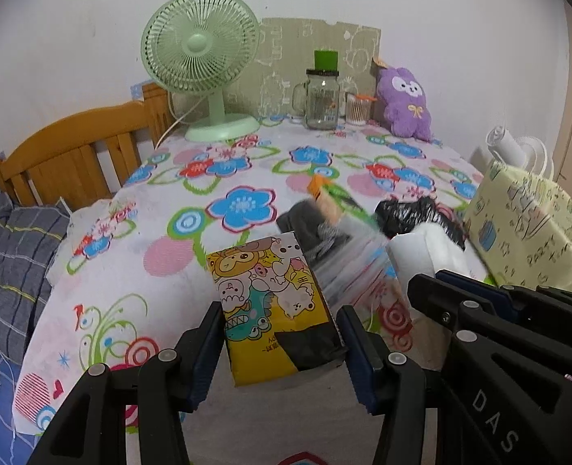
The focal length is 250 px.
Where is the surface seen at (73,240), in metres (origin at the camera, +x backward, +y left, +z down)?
(-0.373, 0.431, 0.011)

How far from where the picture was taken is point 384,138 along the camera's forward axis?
50.9 centimetres

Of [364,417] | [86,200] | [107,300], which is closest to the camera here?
[364,417]

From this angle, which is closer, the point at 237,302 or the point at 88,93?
the point at 237,302

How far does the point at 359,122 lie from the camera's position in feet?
1.919

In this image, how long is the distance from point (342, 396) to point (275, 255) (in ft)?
0.338

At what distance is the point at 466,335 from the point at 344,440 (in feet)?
0.362

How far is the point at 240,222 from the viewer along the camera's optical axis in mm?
270

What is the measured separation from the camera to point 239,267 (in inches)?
4.50

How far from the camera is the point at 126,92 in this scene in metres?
0.517

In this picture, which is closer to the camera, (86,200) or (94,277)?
(94,277)

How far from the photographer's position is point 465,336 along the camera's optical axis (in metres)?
0.055

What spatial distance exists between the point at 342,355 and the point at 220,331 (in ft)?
0.168

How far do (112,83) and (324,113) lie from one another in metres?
0.598

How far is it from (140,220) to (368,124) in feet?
1.894

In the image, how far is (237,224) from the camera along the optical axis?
0.267 m

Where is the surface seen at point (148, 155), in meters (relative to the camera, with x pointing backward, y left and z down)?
(-0.651, 0.411, -0.236)

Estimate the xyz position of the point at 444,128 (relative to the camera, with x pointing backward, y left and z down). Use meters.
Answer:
(-0.662, -0.529, -0.350)

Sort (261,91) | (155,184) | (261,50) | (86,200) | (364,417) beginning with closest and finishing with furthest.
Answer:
(364,417) → (155,184) → (261,50) → (261,91) → (86,200)

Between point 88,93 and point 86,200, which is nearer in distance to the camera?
point 88,93

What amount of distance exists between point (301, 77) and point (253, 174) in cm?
39.6

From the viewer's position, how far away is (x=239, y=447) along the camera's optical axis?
10.6 cm

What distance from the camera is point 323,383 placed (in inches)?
5.57
